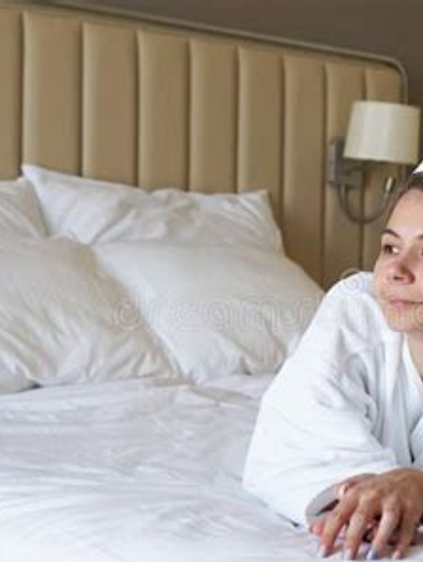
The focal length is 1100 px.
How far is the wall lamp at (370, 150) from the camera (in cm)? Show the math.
Opposite edges: (413, 105), (350, 220)
Actual size: about 42.0 cm
Size in the image = sqrt((413 - 350)^2 + (220 - 105)^2) = 131 px
Distance = focal length * actual size / size in the image = 1100 * 42.0 / 131 = 352.7 cm
